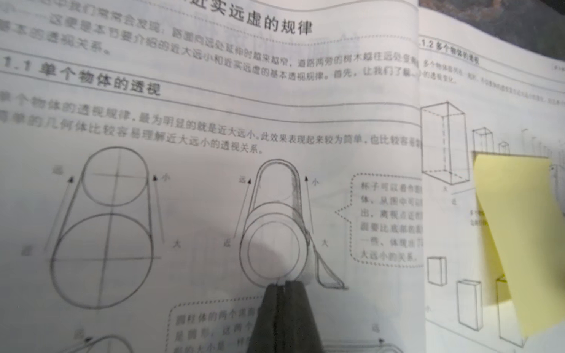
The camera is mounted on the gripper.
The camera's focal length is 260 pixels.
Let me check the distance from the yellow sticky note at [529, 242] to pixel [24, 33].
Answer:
9.0 inches or so.
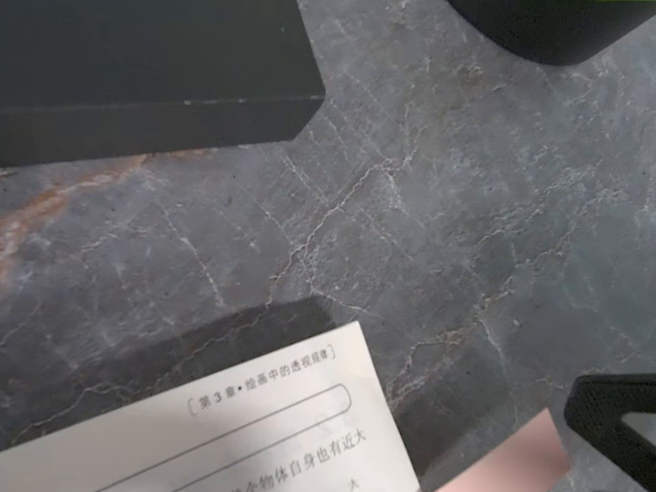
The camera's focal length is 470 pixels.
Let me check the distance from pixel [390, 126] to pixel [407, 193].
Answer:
1.0 inches or so.
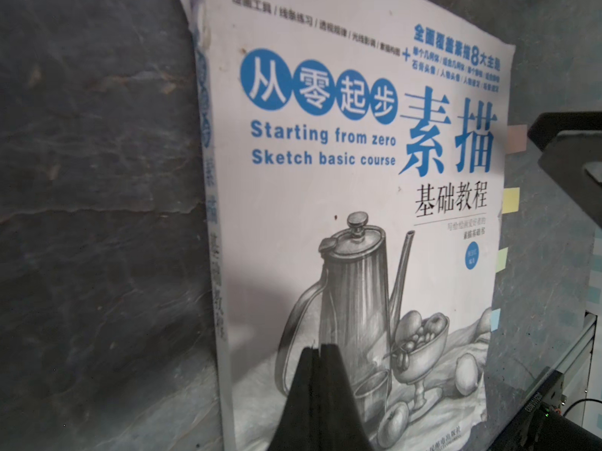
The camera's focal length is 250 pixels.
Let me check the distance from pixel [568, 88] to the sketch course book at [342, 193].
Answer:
13.9 inches or so.
